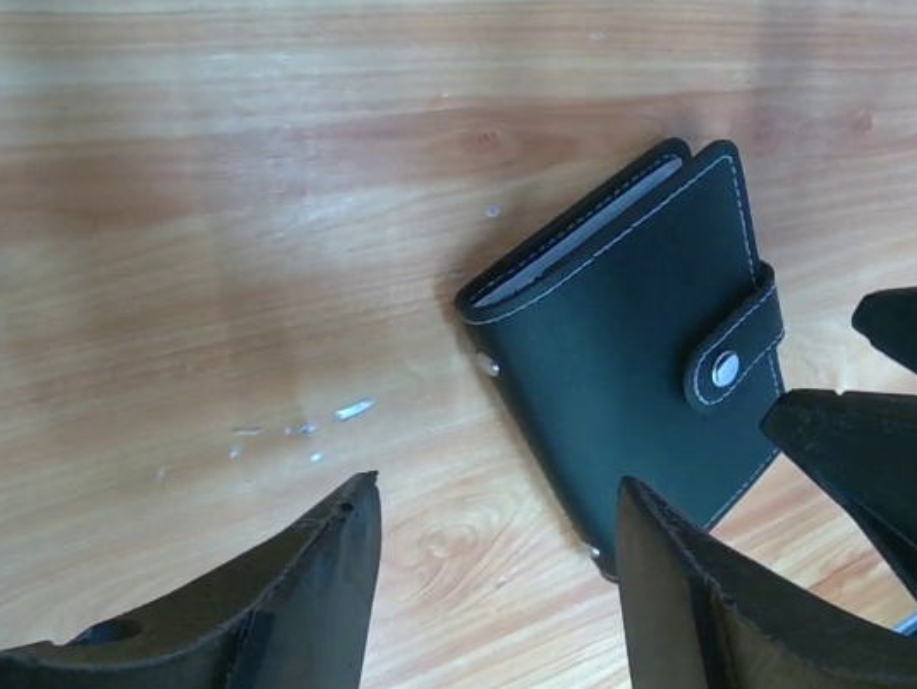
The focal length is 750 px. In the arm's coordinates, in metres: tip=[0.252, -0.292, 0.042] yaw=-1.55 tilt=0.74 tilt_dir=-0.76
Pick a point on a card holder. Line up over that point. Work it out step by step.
Card holder: pixel (624, 317)
Where the gripper would land: (417, 428)
Gap right in the picture: about 0.046 m
Gap up in the picture: about 0.026 m
Picture right, in the arm's axes = (cos(yaw), sin(yaw)) = (cos(-1.55), sin(-1.55)) = (0.021, -1.000)
Picture up, in the arm's axes = (-sin(yaw), cos(yaw)) = (1.000, 0.021)
Move = gap right * picture right + gap up * picture up = 0.046 * (0.021, -1.000) + 0.026 * (1.000, 0.021) = (0.027, -0.045) m
Target = tip + move = (0.252, -0.292) + (0.027, -0.045) = (0.279, -0.337) m
Distance to move = sqrt(0.027^2 + (-0.045)^2) = 0.052 m
Lined up to begin with (within 0.02 m)? 0.052 >= 0.02, so no
